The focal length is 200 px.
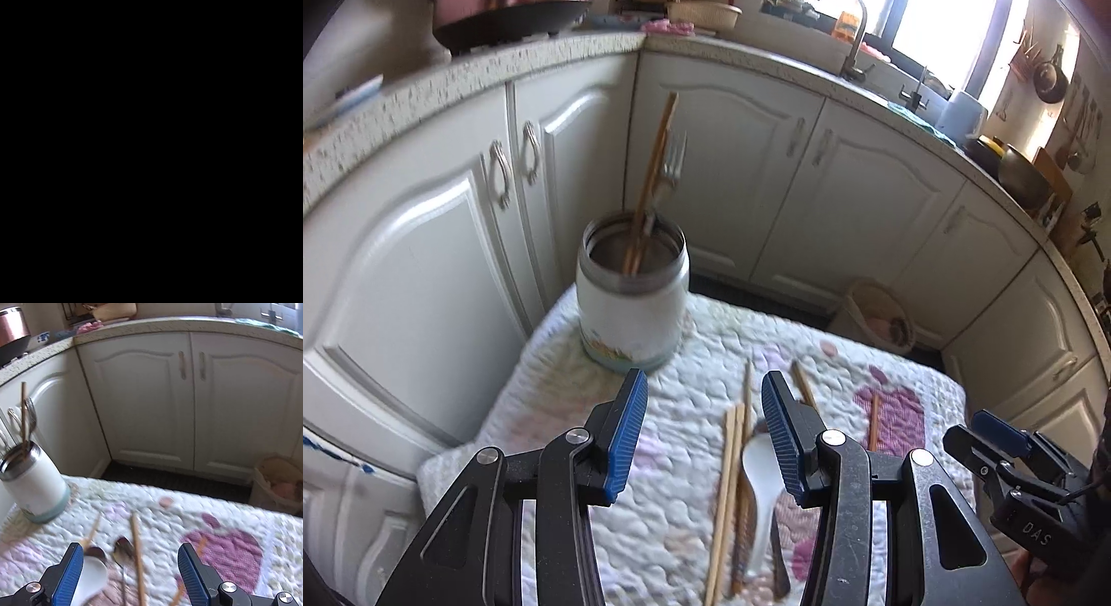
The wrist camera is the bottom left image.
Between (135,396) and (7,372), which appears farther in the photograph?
(135,396)

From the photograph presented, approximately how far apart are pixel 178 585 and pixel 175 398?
69.4cm

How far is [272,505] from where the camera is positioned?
0.609 m

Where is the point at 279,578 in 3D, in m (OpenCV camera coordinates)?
(0.189, 0.157, 0.204)

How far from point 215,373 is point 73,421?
588 millimetres

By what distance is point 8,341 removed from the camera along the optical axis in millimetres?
468

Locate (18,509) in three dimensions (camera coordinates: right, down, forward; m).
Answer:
(-0.280, 0.106, 0.351)

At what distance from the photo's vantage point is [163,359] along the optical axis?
0.697m

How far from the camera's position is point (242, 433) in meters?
0.786

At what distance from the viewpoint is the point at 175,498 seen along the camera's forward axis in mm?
330

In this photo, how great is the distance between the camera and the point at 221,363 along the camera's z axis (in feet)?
2.096

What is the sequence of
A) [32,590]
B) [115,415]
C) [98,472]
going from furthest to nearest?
[98,472], [115,415], [32,590]

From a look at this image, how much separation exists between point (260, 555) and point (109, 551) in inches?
8.87

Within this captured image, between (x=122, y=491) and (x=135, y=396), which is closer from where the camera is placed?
(x=122, y=491)

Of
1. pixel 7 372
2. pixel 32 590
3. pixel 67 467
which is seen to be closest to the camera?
pixel 32 590

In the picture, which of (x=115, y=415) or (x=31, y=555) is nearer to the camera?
(x=31, y=555)

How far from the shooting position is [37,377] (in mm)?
580

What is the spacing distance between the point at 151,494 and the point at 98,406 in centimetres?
70.4

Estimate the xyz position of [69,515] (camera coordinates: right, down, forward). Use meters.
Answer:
(-0.145, 0.106, 0.327)

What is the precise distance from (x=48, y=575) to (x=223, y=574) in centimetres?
23.6

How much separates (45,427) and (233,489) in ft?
2.881

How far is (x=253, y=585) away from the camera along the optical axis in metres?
0.205

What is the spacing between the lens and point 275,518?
0.916ft
